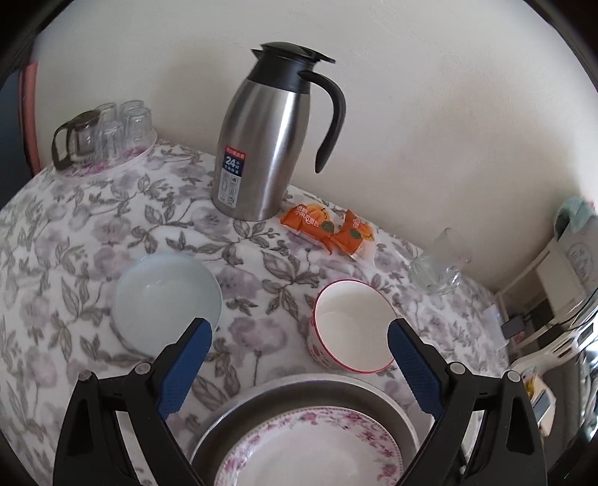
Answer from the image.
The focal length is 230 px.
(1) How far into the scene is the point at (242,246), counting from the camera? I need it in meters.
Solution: About 0.313m
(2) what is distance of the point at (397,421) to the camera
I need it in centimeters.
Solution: About 17.5cm
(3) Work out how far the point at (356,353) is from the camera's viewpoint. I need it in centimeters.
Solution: About 27.1cm
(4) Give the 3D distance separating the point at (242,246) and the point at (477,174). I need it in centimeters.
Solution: About 49.7cm
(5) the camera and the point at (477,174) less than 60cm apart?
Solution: Yep
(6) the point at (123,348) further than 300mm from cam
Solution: Nope
